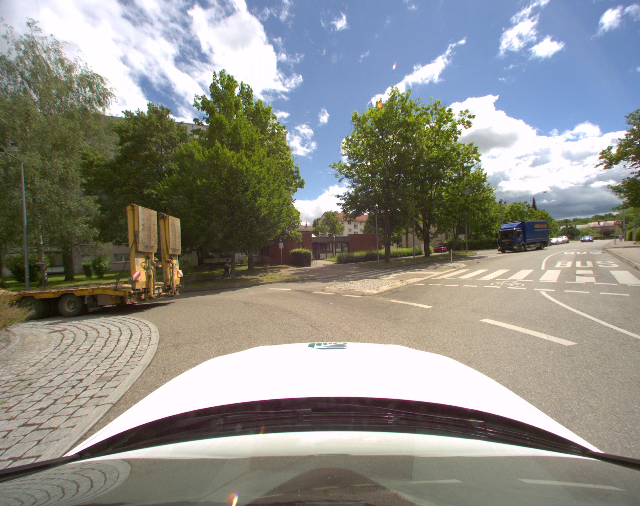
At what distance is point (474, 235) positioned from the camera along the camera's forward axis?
187ft

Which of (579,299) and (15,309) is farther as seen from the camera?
(579,299)

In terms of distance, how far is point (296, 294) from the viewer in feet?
33.4

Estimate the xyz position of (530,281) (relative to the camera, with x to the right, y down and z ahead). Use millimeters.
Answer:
(7808, 1128, 9081)

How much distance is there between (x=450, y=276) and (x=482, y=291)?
15.6 ft

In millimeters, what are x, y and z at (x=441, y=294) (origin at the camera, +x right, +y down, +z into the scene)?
(3845, 1386, 7851)

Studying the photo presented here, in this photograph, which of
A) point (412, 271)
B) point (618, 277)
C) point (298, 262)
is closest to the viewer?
point (618, 277)

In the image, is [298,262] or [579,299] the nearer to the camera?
[579,299]

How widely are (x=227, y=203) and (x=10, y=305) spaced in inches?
476

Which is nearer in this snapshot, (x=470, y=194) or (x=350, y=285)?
(x=350, y=285)

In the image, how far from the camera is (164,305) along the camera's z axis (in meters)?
9.19

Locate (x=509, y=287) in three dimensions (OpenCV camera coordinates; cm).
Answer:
(639, 122, 829)

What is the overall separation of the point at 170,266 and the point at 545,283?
13896 millimetres

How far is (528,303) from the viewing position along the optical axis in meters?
6.10

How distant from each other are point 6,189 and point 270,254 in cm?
1983

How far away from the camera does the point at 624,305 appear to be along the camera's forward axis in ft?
17.8

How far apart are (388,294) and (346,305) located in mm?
2353

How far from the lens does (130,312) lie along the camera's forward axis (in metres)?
8.15

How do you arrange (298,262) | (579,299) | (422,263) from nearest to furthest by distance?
1. (579,299)
2. (422,263)
3. (298,262)

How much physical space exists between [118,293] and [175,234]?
2785 millimetres

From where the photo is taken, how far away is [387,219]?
23.0 metres

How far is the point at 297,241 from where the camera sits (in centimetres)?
2572

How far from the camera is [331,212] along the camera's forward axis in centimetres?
6371
